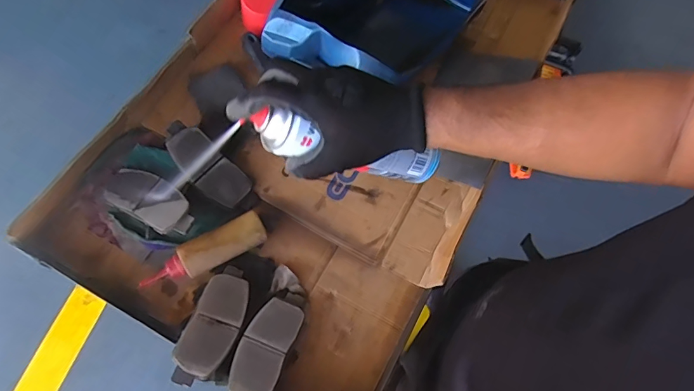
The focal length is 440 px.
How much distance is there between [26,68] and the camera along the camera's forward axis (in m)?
1.806

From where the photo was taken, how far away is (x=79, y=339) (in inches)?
54.11

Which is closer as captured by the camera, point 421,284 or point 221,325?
point 221,325

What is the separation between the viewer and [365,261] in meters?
0.585

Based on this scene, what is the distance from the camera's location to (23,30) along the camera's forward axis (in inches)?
71.78

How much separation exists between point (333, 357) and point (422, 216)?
220 millimetres

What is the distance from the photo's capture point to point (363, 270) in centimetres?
58.4

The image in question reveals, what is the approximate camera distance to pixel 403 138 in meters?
0.385

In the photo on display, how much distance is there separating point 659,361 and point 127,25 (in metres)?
2.195

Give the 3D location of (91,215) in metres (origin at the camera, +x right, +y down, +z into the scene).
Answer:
(-0.334, 0.026, 0.572)

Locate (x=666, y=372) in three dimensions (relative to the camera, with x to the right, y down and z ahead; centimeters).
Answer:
(14.9, 8.2, 20.5)

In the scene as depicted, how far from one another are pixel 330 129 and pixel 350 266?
10.02 inches

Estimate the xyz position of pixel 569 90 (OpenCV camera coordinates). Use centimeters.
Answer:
(18.6, -8.8, 36.8)

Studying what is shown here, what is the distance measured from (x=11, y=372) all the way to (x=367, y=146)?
1.559 meters

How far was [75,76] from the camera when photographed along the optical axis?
1.839 metres

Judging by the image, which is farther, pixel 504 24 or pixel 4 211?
pixel 4 211

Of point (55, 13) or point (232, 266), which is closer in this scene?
point (232, 266)

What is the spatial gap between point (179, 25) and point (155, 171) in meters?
1.634

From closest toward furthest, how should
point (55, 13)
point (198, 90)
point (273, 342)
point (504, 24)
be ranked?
point (273, 342) → point (198, 90) → point (504, 24) → point (55, 13)

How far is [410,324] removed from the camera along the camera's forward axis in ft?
1.877

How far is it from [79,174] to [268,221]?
24.2 cm

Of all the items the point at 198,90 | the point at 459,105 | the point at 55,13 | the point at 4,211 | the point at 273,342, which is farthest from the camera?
the point at 55,13

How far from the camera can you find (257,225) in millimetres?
551
